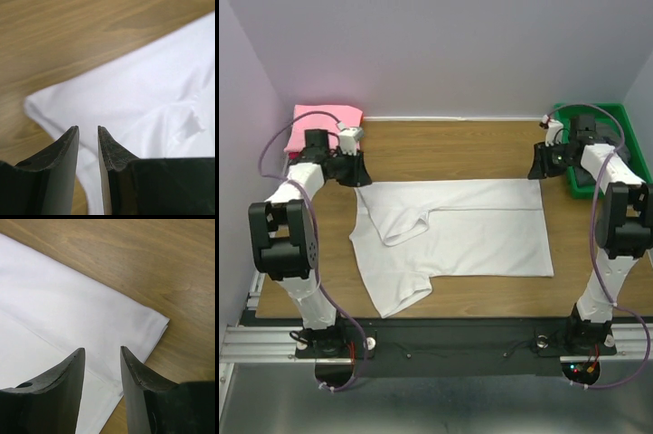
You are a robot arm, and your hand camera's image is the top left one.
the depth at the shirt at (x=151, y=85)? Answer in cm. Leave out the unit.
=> 27.2
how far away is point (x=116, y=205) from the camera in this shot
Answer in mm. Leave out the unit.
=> 56
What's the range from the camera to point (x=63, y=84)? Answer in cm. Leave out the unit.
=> 22.0
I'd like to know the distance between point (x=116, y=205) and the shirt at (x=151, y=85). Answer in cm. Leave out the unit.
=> 23.4
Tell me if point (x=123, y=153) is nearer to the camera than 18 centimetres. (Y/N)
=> Y
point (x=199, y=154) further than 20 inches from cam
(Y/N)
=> N
